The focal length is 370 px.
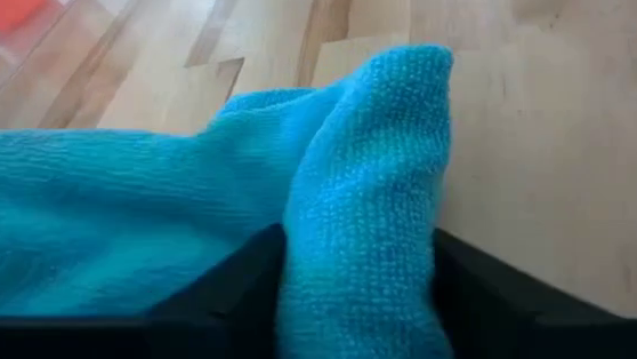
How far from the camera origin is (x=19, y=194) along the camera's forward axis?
107 mm

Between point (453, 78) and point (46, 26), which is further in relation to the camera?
point (46, 26)

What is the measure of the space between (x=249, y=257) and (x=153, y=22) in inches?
9.63

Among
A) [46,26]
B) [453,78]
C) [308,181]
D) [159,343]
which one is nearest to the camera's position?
[159,343]

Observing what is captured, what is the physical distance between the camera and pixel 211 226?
0.364 feet

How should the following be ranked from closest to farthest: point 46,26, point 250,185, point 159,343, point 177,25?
point 159,343, point 250,185, point 177,25, point 46,26

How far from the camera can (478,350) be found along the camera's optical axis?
74 mm

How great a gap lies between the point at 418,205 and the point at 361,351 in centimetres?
3.4

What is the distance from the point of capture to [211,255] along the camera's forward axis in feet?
0.347

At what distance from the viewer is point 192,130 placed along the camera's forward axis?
180mm

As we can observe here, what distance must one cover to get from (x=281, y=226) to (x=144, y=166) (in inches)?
1.82

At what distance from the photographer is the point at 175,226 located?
0.110 meters

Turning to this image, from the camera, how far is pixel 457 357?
0.083 metres

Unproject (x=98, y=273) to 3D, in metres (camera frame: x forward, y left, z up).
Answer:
(0.100, 0.059, -0.025)

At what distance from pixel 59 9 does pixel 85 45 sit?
0.106 meters

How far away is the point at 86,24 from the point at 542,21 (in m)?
0.327

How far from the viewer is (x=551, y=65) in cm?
13.5

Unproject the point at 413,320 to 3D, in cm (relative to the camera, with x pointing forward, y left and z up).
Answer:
(7.7, -2.0, -2.9)

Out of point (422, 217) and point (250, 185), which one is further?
point (250, 185)

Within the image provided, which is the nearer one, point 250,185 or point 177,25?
point 250,185

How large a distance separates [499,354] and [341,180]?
47 millimetres

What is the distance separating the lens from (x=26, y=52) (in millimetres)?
306

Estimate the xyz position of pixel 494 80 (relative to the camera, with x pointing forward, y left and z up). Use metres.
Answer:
(0.139, -0.067, 0.038)
